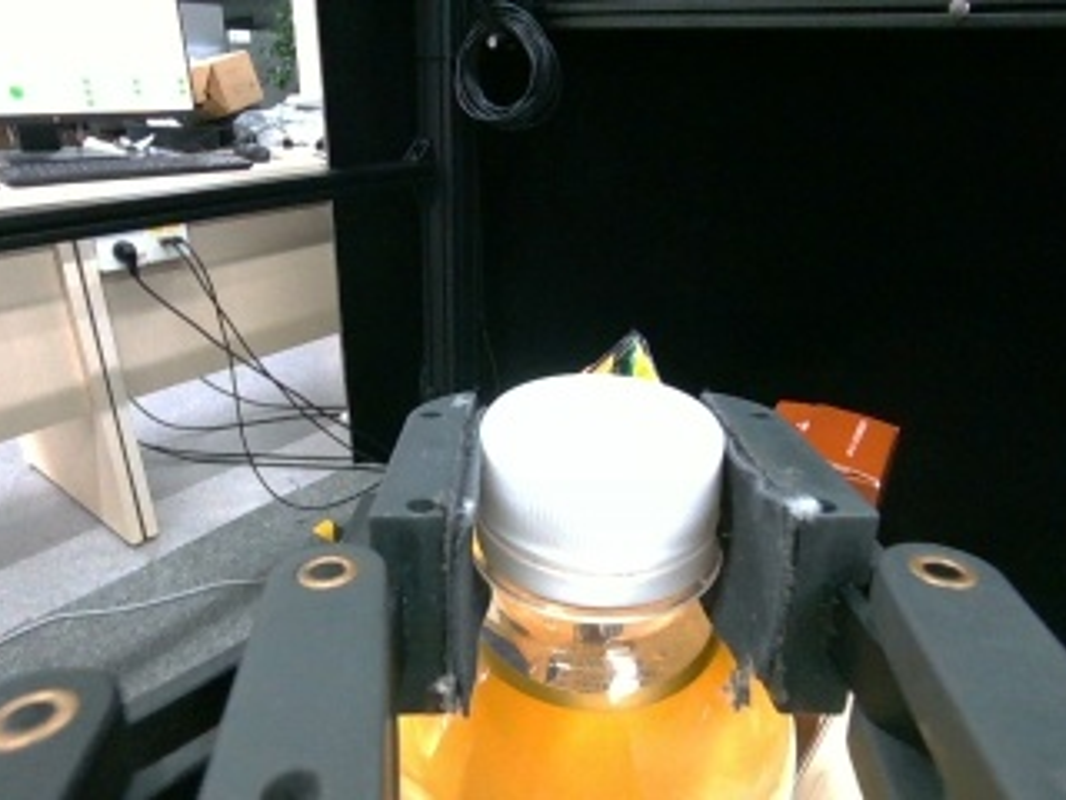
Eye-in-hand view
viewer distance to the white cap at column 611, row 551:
7.6 centimeters
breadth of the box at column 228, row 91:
14.1 centimeters
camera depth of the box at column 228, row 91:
166.5 centimeters
